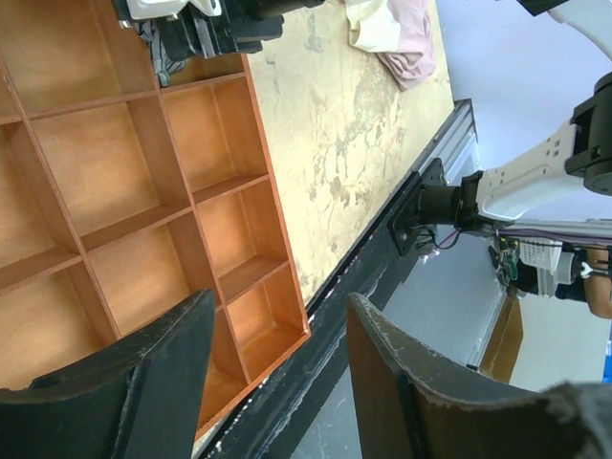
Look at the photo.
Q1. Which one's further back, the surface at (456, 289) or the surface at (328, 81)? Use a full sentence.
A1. As for the surface at (456, 289) and the surface at (328, 81), the farther away is the surface at (456, 289).

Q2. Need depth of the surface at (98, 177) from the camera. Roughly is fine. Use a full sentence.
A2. From the viewpoint of this photo, the surface at (98, 177) is 294mm away.

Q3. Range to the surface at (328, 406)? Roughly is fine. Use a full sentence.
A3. The surface at (328, 406) lies at roughly 528mm from the camera.

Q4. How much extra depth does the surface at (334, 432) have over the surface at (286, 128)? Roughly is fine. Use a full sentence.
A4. Relative to the camera, the surface at (334, 432) is deeper than the surface at (286, 128) by 100mm.

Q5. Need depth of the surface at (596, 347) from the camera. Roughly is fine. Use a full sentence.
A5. The z-distance from the camera to the surface at (596, 347) is 2558mm.

